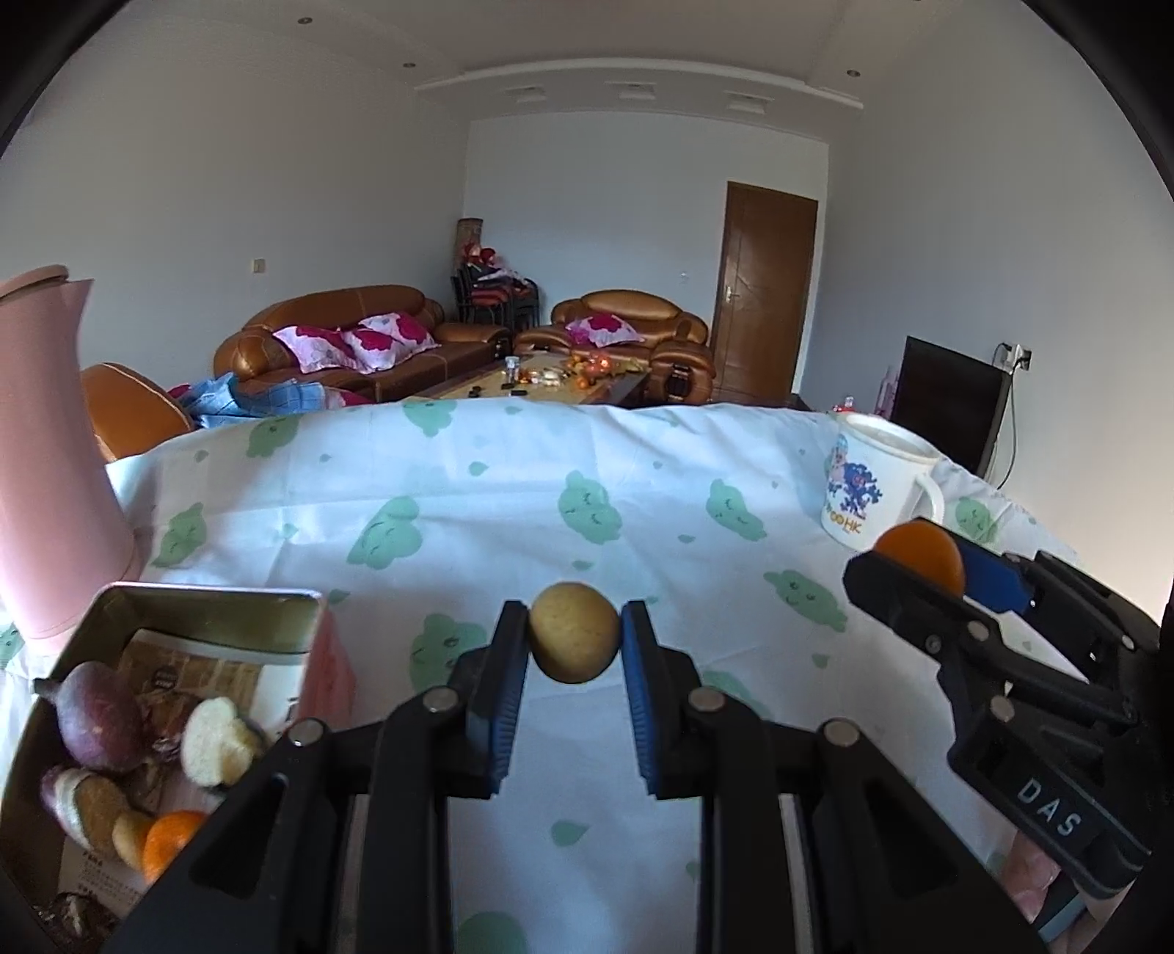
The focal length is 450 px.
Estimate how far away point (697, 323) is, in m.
3.495
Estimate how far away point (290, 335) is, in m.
1.919
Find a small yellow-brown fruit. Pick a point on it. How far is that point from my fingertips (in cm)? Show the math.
Where the fingertips would meet: at (572, 618), depth ≈ 13.1 cm
Small yellow-brown fruit: at (572, 621), depth ≈ 10.8 cm
Forward = object depth − fingertip depth = 10.8 − 13.1 = -2.3 cm
Right of the fingertips ≈ 0.0 cm
Down from the fingertips ≈ -0.6 cm
Straight-line distance = √(forward² + right² + down²) = √((-2.3)² + 0.0² + (-0.6)²) = 2.4 cm
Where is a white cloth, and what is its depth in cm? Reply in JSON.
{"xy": [690, 511], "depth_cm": 34.8}
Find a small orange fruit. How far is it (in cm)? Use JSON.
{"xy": [919, 544], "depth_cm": 10.9}
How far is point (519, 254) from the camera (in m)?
3.907
